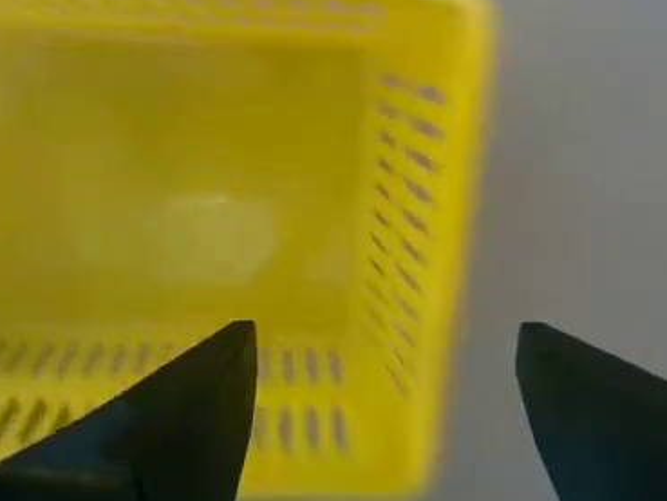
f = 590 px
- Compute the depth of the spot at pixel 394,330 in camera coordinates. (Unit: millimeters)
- about 142 millimeters
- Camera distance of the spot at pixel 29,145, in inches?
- about 6.4 inches
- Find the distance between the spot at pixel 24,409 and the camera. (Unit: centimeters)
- about 15.6 centimeters
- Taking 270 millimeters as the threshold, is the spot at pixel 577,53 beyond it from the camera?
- nope
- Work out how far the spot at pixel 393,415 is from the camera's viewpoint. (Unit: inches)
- about 5.6 inches
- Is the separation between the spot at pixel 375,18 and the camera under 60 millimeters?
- nope
